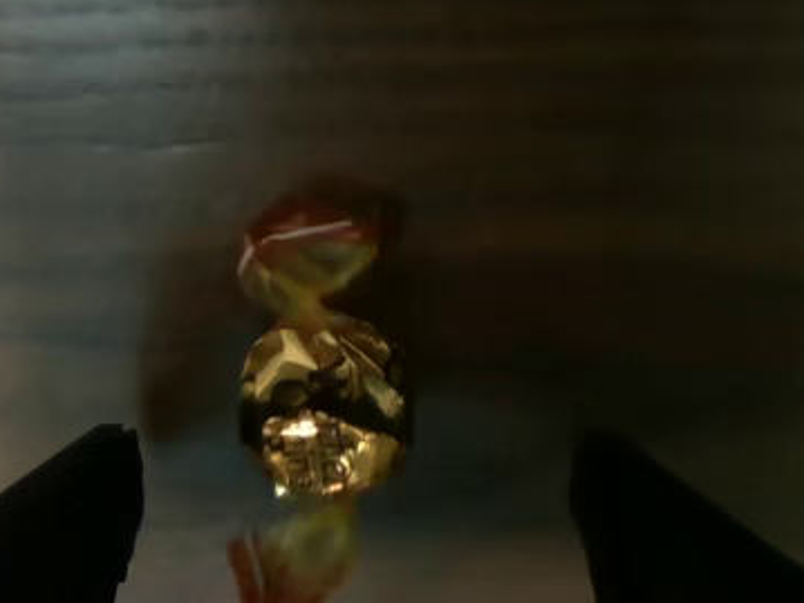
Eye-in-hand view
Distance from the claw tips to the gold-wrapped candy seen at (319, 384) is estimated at 1.6 centimetres.
